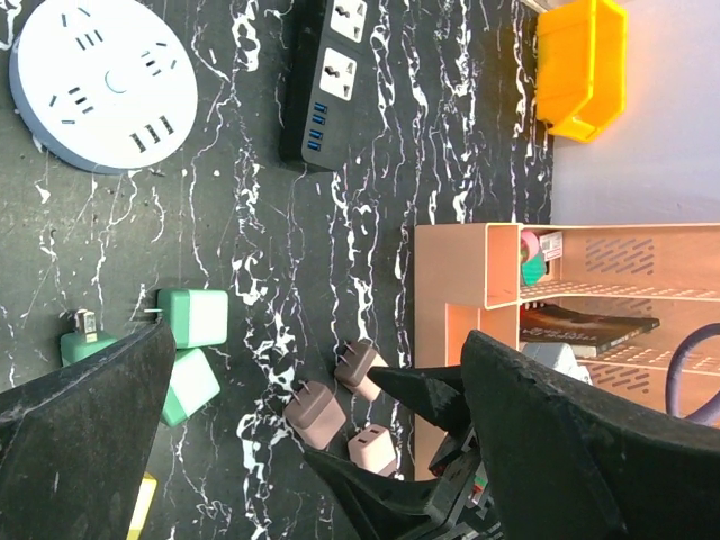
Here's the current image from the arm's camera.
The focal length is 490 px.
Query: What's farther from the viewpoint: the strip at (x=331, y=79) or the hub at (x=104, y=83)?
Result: the strip
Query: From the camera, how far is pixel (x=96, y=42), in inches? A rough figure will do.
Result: 11 inches
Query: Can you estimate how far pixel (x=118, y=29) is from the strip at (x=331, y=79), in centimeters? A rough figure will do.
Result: 17 centimeters
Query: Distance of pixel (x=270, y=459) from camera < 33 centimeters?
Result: no
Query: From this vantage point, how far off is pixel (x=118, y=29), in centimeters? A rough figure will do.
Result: 29 centimeters
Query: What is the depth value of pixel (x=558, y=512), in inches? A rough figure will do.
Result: 4 inches
